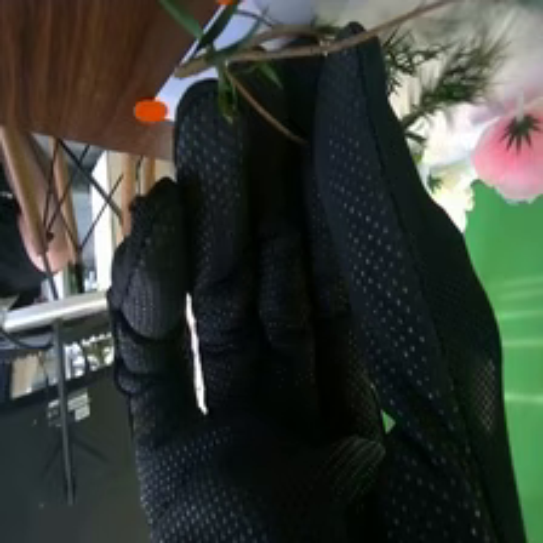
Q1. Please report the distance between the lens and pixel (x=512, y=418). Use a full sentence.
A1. The depth of pixel (x=512, y=418) is 42.1 inches.

